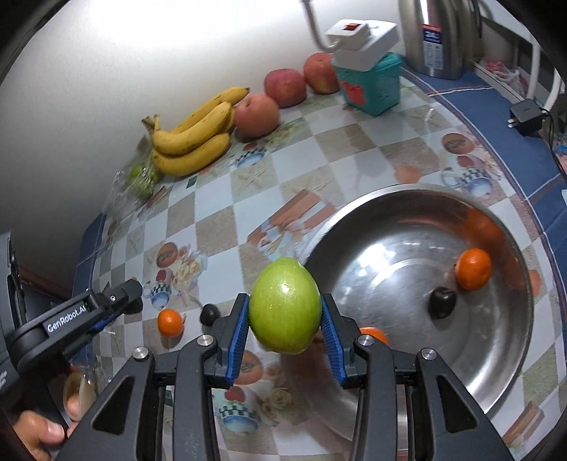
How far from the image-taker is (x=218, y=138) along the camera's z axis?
318 millimetres

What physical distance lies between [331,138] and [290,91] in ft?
0.416

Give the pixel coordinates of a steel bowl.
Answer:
[510, 354]

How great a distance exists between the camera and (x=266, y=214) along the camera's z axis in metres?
0.258

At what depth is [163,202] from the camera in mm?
357

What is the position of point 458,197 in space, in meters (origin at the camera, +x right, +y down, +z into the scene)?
(0.160, -0.042, 0.146)

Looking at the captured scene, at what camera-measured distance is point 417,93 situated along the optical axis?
243 mm

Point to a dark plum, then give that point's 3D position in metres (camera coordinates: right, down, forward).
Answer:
[441, 301], at (0.128, 0.047, 0.136)

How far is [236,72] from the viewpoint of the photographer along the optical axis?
31.9cm

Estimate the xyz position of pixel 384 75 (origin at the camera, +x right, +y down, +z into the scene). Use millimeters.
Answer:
(131, -216, 193)

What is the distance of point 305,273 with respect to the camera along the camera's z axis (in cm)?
11.6

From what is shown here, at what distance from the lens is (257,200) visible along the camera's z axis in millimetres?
270

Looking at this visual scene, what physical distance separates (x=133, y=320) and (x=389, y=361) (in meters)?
0.379

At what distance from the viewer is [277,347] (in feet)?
0.329

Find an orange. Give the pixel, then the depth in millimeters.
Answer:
(170,322), 223 millimeters

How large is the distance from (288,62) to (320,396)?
50.5 cm

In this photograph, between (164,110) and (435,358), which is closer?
(435,358)

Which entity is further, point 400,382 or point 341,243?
point 341,243

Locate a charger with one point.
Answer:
[526,115]

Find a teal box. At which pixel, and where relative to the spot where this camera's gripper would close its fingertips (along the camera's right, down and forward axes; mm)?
[372, 84], offset (115, -241, 77)

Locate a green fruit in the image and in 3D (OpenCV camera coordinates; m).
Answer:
(285, 304), at (0.001, 0.029, 0.100)

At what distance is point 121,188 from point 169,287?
372 mm

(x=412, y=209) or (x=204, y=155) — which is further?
(x=204, y=155)
